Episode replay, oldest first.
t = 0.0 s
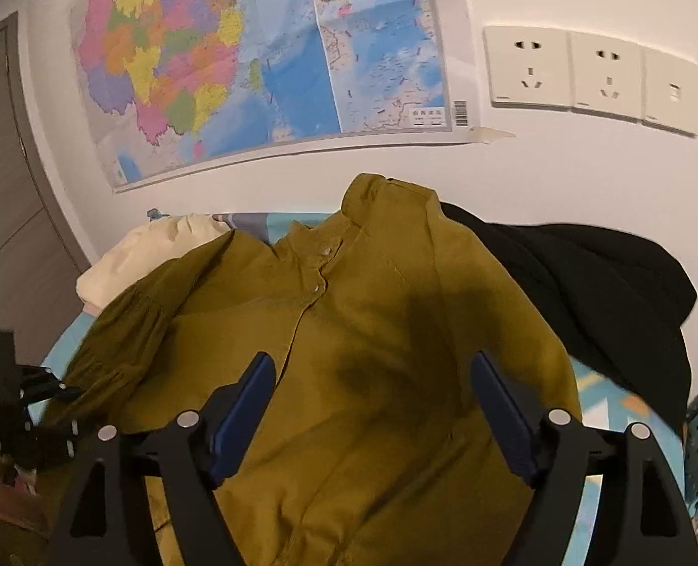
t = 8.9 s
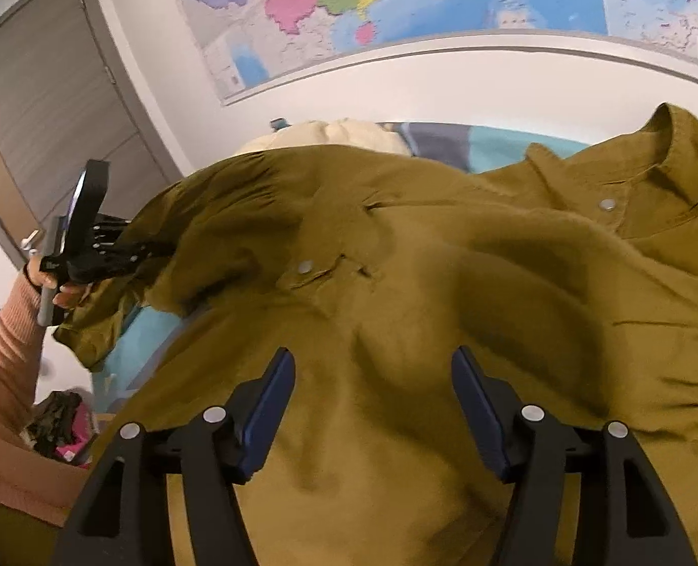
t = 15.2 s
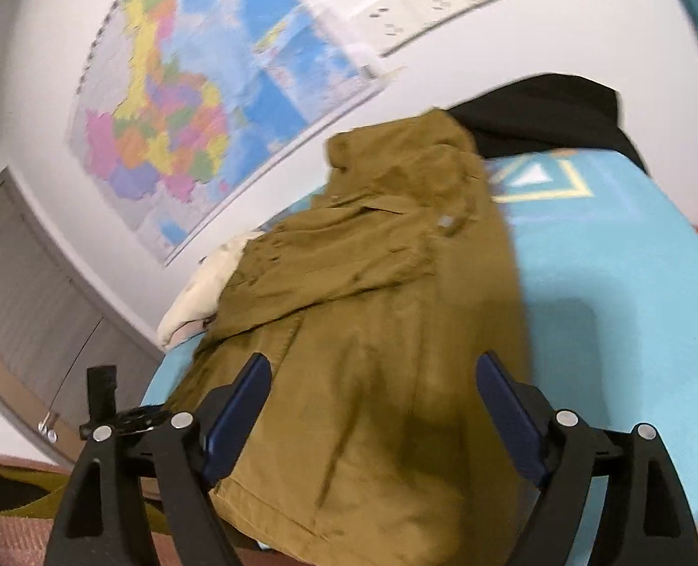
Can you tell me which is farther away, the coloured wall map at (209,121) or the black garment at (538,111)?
The coloured wall map.
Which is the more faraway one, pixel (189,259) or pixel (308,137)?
Pixel (189,259).
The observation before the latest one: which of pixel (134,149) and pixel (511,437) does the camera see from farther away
Pixel (134,149).
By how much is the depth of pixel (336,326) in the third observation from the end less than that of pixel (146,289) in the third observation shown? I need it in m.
0.816 m.
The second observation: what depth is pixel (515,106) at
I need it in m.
0.242 m.
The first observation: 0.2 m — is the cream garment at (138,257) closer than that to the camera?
No.
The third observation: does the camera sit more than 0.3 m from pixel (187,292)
Yes.
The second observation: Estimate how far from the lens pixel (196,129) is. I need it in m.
0.854 m.
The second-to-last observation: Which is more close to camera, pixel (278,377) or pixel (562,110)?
Pixel (278,377).
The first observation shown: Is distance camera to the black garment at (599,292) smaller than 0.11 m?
No.
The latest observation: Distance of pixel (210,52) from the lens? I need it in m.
0.433 m.
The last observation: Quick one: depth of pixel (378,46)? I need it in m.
0.376 m.
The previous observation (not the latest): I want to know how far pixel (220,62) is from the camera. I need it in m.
0.541 m.
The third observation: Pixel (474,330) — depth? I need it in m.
0.183 m.
